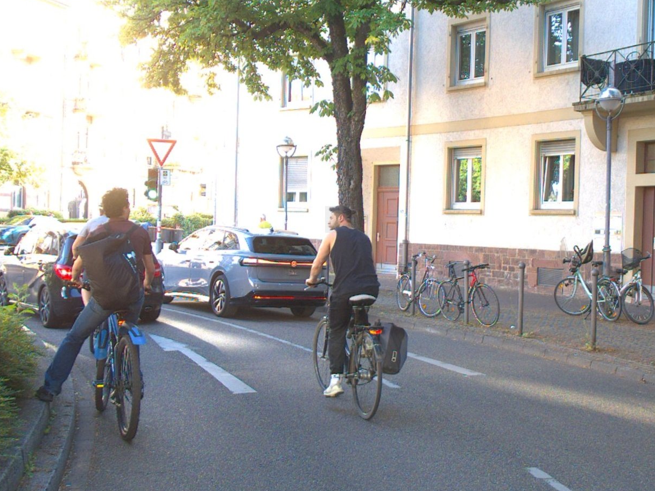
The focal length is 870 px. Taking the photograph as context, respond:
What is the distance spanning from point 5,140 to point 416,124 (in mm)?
33441

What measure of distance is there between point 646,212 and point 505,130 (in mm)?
4452

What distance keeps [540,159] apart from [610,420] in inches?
525

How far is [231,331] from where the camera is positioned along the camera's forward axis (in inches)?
517

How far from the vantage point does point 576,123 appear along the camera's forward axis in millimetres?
18998

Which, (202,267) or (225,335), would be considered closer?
(225,335)

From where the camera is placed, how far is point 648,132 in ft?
56.4

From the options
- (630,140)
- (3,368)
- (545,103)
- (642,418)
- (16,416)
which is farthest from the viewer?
(545,103)

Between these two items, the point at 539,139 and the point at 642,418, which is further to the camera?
the point at 539,139

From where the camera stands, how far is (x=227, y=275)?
50.8ft

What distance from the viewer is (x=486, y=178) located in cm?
2136

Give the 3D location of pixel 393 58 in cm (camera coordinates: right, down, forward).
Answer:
(185, -498, 2415)

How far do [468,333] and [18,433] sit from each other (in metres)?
9.05

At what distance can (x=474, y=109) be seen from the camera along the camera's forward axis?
21749mm

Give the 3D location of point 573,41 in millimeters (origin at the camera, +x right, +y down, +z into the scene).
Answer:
(5711, -4525, 19797)

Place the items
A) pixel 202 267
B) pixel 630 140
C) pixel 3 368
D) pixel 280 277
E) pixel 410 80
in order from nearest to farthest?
pixel 3 368
pixel 280 277
pixel 202 267
pixel 630 140
pixel 410 80

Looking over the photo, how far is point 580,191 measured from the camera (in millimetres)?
18838

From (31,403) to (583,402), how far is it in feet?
15.9

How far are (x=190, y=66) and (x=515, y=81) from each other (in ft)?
27.1

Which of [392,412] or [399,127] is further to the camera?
[399,127]

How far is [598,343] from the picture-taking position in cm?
1133

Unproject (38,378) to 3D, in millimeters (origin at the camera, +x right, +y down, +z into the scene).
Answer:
(-1998, 882, 6199)

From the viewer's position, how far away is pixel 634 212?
690 inches
